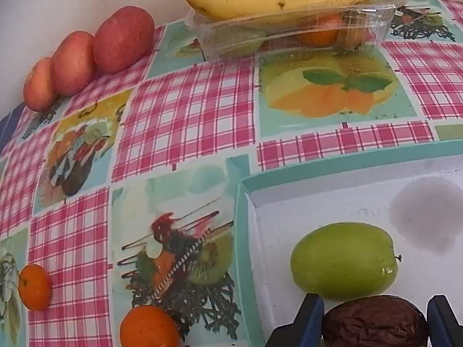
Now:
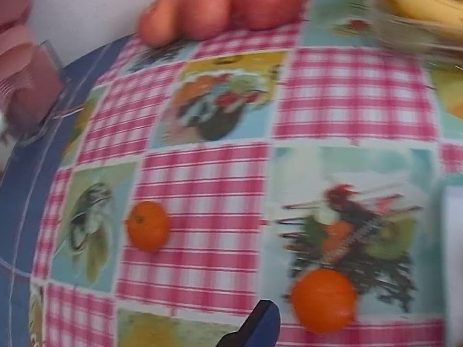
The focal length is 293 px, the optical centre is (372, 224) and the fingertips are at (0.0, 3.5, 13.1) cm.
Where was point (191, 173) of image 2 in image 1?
[59, 231]
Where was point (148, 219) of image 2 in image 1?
[30, 281]
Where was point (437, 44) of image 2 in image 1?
[264, 37]
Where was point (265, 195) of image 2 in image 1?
[108, 240]
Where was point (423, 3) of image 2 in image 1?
[232, 1]
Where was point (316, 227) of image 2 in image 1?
[147, 263]
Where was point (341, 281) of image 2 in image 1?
[155, 316]
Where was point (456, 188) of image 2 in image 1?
[259, 190]
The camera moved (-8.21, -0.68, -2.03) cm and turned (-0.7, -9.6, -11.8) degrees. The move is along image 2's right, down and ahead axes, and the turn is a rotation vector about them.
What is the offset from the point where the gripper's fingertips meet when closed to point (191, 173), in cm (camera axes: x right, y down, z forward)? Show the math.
Match in image 1: (59, 231)
Lens distortion: too large to triangulate
Estimated depth ≈ 19.1 cm
Right of the camera ≈ -13.8 cm
Down from the camera ≈ -3.8 cm
Offset = (right, down, depth) − fingertips = (-13.8, -3.8, 19.1) − (0.0, 3.5, 13.1) = (-13.8, -7.3, 6.0) cm
If I closed now, would that point be between the fingertips? no
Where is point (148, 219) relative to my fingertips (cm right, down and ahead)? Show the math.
Match in image 1: (30, 281)
Lens distortion: too large to triangulate
Estimated depth ≈ 15.2 cm
Right of the camera ≈ -14.7 cm
Down from the camera ≈ -0.3 cm
Offset = (right, down, depth) − fingertips = (-14.7, -0.3, 15.2) − (0.0, 3.5, 13.1) = (-14.7, -3.8, 2.1) cm
If I closed now, would that point be between the fingertips? no
